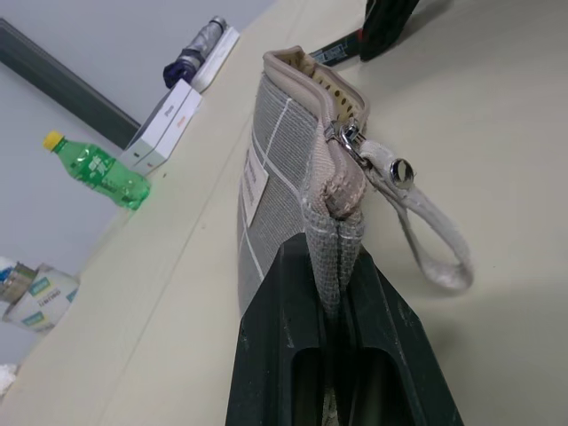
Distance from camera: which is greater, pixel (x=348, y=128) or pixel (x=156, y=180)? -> pixel (x=156, y=180)
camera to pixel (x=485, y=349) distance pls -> 10.7 centimeters
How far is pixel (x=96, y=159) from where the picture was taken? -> 49.4 centimeters
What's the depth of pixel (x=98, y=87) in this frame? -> 91.0 centimeters
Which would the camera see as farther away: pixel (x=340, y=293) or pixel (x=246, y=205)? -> pixel (x=246, y=205)
